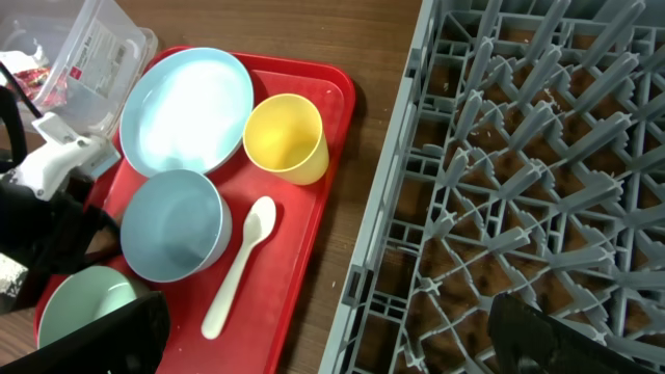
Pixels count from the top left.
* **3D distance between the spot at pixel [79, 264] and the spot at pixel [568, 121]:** 0.502 m
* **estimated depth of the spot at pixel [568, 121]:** 0.332 m
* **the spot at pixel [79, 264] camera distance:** 0.326 m
